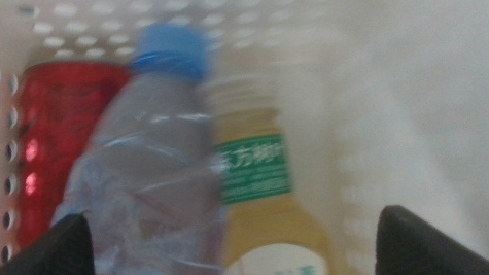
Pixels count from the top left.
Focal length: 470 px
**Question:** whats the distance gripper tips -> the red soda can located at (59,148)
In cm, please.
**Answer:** 12.2 cm

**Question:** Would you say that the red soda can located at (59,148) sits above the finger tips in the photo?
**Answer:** yes

